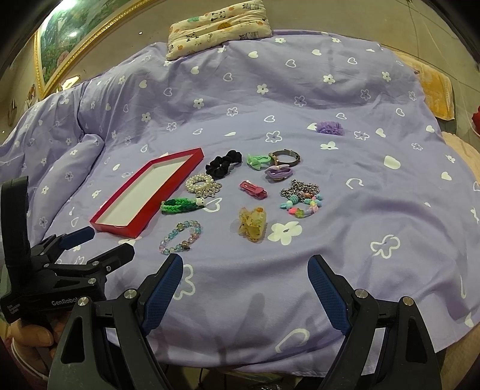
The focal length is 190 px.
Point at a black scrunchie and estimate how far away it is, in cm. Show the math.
Pixel: (217, 168)
Opposite edges: (210, 175), (238, 151)
Span in pixels = √((238 − 210)² + (175 − 151)²) = 37 px
Physical span ≈ 7.8 cm
Depth = focal length × physical span ÷ span in pixels = 190 × 7.8 ÷ 37 = 40.1 cm
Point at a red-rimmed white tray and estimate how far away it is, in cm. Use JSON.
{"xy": [125, 214], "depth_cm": 36.3}
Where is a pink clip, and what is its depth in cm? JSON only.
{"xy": [252, 190], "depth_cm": 30.5}
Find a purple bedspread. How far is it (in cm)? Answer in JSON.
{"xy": [395, 225], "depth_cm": 18.1}
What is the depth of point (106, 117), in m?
0.652
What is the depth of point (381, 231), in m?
0.188
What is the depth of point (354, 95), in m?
0.466
